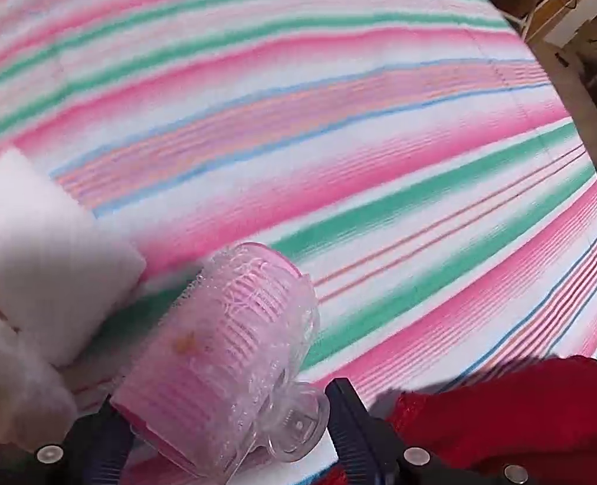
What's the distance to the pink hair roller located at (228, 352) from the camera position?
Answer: 3.8 inches.
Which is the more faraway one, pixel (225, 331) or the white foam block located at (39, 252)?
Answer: The white foam block located at (39, 252).
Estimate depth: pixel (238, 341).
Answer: 3.9 inches.
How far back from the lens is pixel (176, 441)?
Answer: 3.1 inches.
